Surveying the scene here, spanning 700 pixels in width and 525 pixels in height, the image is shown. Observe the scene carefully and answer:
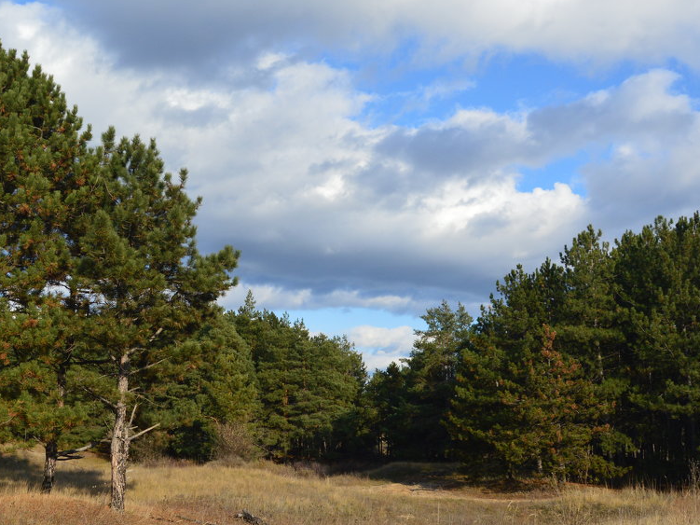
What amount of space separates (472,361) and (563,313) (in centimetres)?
518

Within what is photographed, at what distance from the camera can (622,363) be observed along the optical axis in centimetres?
3413

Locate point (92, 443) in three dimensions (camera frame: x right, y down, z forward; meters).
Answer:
(-7.43, 5.22, 18.40)

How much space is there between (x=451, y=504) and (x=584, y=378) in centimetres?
1047

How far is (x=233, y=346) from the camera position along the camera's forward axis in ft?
155

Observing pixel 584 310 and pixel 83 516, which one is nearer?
pixel 83 516

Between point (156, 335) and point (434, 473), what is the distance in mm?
26896

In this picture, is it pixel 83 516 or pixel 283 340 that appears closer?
pixel 83 516

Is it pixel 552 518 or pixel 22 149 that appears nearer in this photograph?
pixel 22 149

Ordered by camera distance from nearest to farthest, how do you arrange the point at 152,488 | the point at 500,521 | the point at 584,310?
the point at 500,521 < the point at 152,488 < the point at 584,310

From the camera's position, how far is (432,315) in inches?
2142

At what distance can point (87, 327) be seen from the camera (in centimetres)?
1620

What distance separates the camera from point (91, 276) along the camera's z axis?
1660cm

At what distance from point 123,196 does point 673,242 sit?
24.7 meters

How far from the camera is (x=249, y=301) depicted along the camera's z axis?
63478 millimetres

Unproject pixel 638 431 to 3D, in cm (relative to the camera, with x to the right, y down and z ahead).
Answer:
(1430, 838, 3269)

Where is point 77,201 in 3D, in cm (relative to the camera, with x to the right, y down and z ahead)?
(-716, -159, 1669)

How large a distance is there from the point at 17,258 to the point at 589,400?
2456 cm

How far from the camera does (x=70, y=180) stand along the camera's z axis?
17.2m

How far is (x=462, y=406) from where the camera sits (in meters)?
33.8

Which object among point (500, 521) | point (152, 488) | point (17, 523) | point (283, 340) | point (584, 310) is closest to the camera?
point (17, 523)

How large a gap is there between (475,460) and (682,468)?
380 inches

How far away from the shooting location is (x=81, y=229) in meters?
17.3
